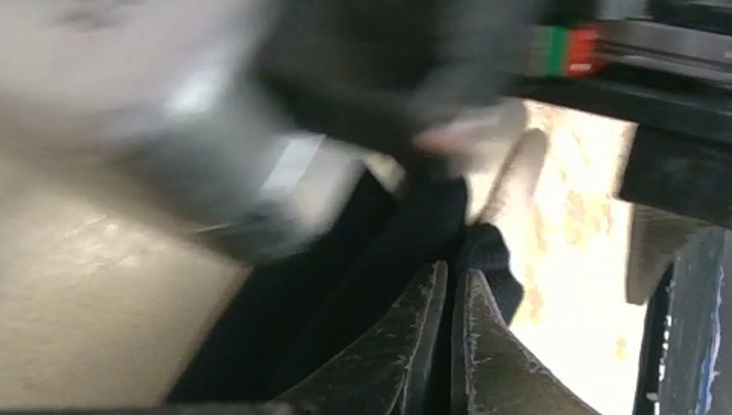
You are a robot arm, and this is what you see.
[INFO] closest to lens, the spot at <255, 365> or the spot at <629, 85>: the spot at <629, 85>
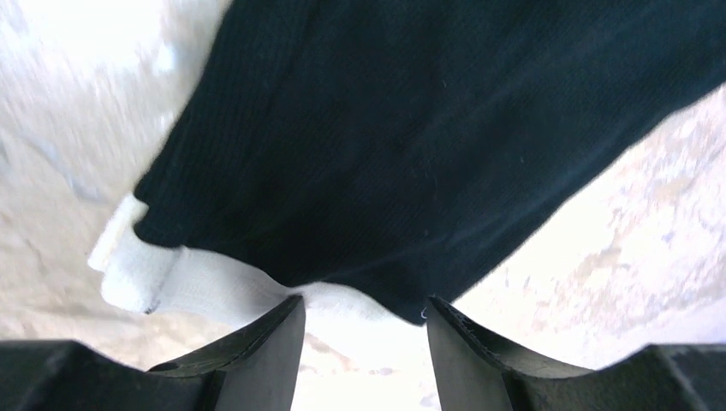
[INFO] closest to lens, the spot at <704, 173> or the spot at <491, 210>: the spot at <491, 210>
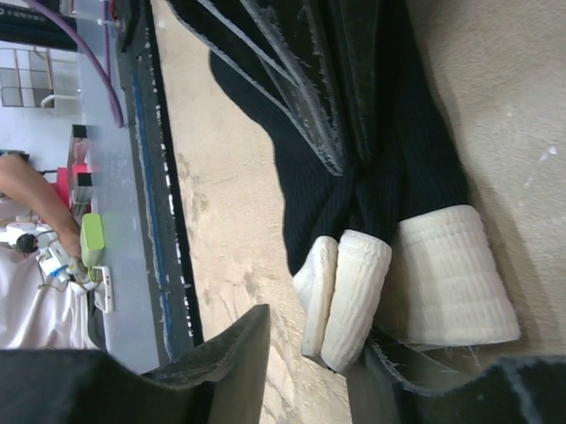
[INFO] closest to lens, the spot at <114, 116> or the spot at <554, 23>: the spot at <554, 23>
